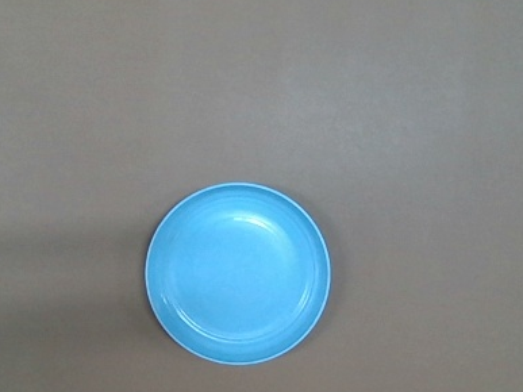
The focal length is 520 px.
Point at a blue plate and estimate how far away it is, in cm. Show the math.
Pixel: (238, 257)
Endpoints: (146, 273), (330, 273)
Span in pixels = 330 - 146 = 184 px
Actual span ≈ 19.8 cm
Distance = focal length * actual span / span in pixels = 520 * 19.8 / 184 = 56.0 cm
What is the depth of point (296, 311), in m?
0.576
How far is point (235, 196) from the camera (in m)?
0.562
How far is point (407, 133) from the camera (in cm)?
56.4
